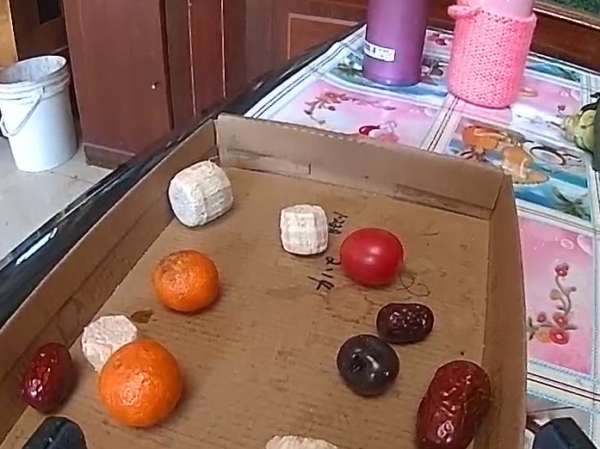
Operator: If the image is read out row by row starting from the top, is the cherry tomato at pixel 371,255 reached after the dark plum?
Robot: no
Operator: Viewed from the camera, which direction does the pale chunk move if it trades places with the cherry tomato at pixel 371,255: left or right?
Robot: right
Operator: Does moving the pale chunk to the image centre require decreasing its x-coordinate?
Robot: no
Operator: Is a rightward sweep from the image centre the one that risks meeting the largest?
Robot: yes
